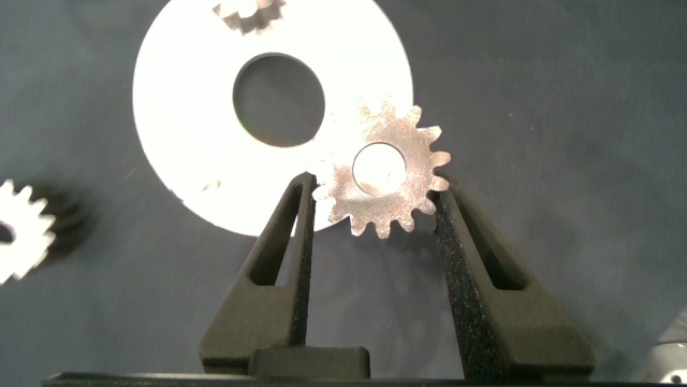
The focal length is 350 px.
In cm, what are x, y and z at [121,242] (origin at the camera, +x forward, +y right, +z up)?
(18.3, -11.7, -2.6)

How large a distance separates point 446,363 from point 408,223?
0.146m

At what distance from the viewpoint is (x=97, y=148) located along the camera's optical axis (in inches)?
6.96

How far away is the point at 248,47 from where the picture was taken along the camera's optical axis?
0.569 feet

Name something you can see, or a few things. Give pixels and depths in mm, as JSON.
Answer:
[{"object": "white disc", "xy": [183, 118], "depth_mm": 174}]

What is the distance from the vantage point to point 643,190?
0.702 feet

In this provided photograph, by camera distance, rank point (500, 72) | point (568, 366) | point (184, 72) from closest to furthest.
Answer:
point (568, 366) < point (184, 72) < point (500, 72)

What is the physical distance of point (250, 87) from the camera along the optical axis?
7.14 inches

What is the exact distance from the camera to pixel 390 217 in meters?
0.108

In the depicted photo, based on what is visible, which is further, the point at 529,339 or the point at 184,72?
the point at 184,72

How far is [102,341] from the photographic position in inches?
7.36

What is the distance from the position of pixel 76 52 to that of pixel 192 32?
0.059 meters

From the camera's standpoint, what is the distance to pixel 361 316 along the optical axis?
0.202m

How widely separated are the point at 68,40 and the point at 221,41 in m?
0.075

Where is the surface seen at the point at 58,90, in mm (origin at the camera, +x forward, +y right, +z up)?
(172, -142, 51)

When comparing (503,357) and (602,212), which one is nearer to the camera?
(503,357)

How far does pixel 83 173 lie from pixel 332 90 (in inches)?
5.31

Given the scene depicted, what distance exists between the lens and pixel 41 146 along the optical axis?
0.570ft
